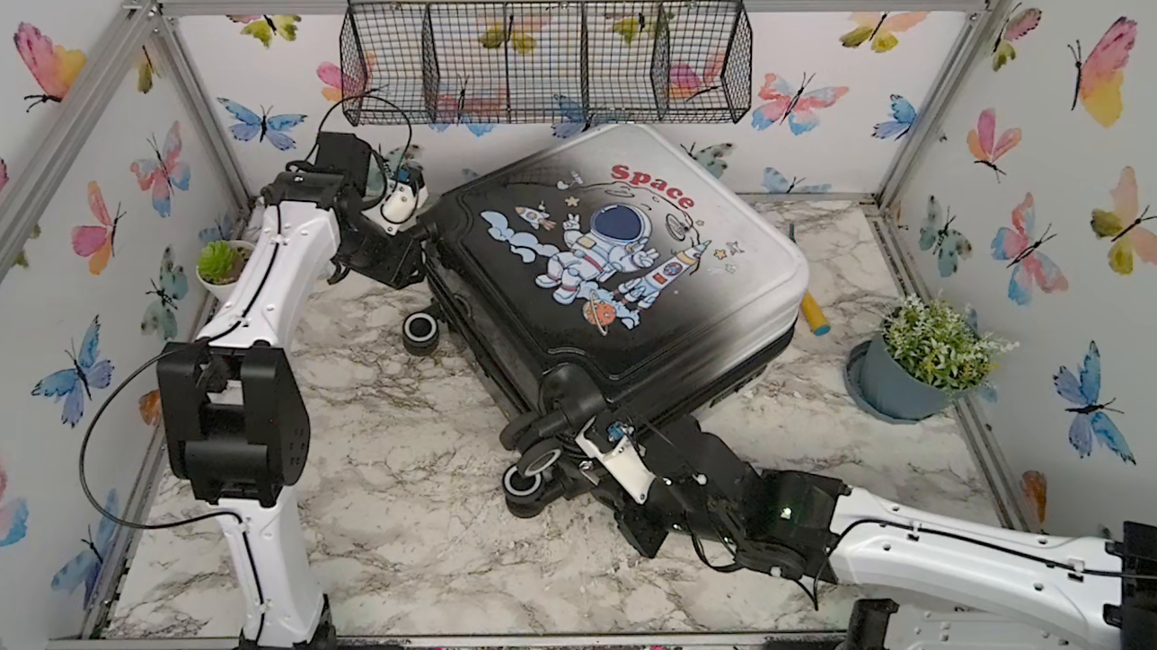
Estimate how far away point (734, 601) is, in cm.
81.1
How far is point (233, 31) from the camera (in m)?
1.010
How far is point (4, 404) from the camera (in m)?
0.677
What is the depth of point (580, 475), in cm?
77.2
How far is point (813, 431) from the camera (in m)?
0.949
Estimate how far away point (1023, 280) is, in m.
0.929
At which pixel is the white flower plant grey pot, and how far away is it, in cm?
(929, 353), 84.6 cm
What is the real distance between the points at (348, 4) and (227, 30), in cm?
21.0
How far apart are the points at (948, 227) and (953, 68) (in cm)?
25.3
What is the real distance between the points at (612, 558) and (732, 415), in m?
0.270
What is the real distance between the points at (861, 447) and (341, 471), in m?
0.710
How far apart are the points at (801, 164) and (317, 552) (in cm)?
98.9
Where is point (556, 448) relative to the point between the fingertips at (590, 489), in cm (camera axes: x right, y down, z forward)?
-4.1, -6.2, -5.5
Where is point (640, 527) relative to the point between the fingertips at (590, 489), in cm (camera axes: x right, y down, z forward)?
4.1, 0.5, -9.7
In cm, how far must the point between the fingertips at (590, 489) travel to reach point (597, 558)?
12.6
